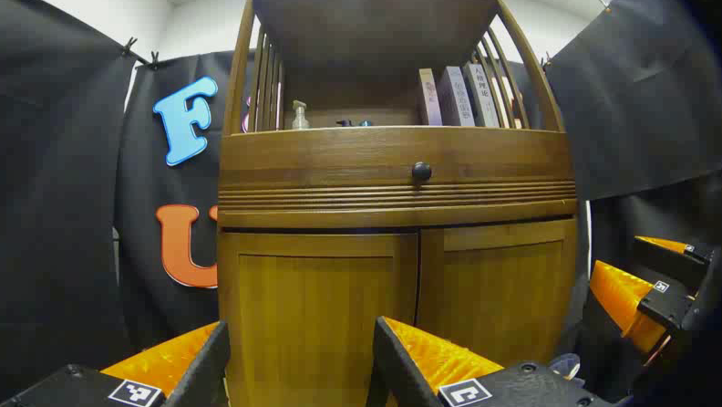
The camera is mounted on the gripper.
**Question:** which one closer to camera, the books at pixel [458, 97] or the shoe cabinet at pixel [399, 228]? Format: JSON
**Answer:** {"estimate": "shoe cabinet"}

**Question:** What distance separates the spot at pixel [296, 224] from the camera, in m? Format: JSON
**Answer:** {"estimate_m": 0.356}

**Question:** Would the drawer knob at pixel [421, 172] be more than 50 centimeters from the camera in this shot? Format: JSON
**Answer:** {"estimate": false}

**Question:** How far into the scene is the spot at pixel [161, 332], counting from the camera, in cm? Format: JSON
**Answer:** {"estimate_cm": 68.4}

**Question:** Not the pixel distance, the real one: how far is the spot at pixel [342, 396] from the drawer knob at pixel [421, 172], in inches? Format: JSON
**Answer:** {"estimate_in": 15.1}

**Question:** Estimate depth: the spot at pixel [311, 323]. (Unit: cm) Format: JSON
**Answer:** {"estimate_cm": 35.3}

